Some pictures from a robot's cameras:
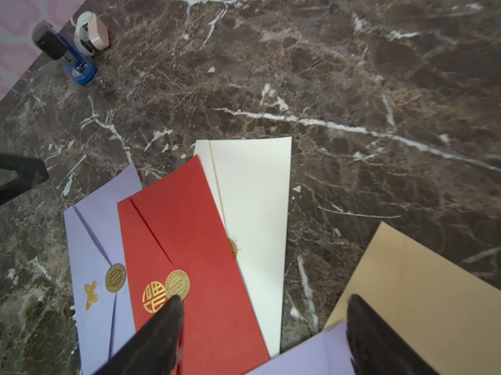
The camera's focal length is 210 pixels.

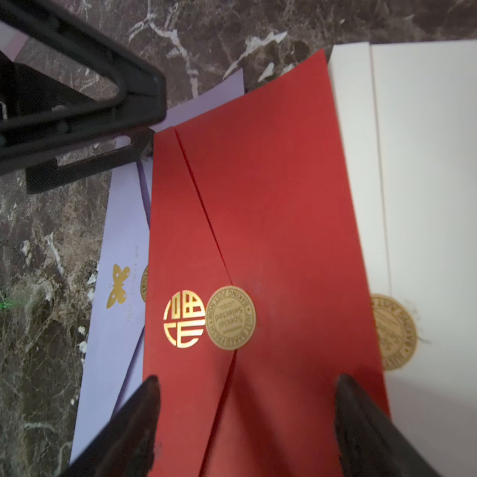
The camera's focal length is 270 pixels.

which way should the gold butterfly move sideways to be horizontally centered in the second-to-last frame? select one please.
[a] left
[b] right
b

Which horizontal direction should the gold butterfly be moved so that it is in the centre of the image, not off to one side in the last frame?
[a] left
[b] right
b

